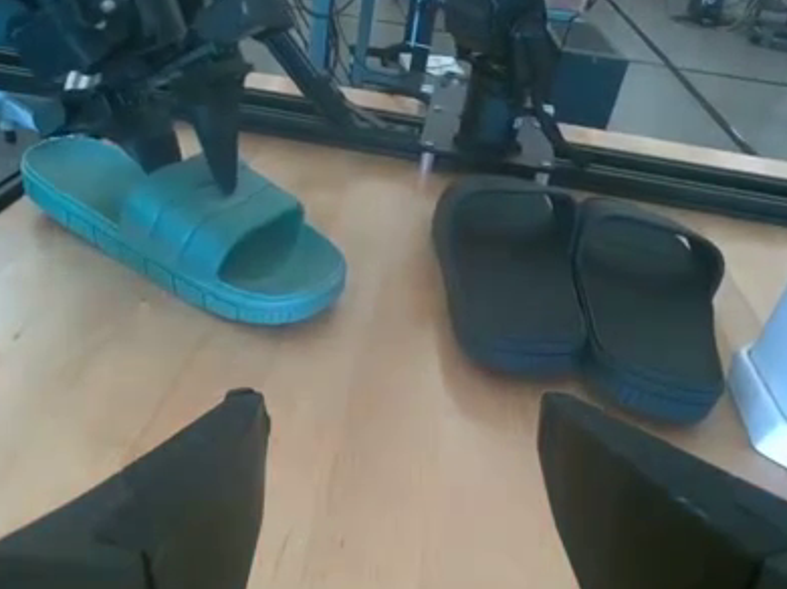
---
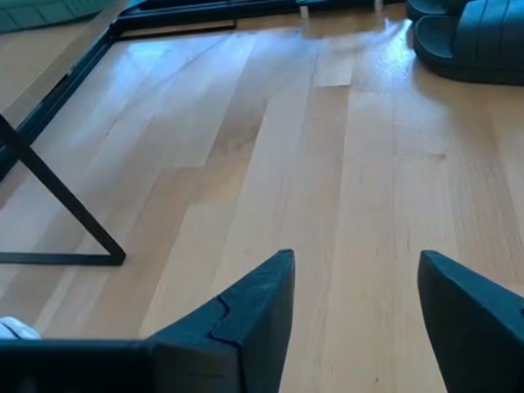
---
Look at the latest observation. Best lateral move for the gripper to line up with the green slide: right.
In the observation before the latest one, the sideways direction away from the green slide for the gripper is right.
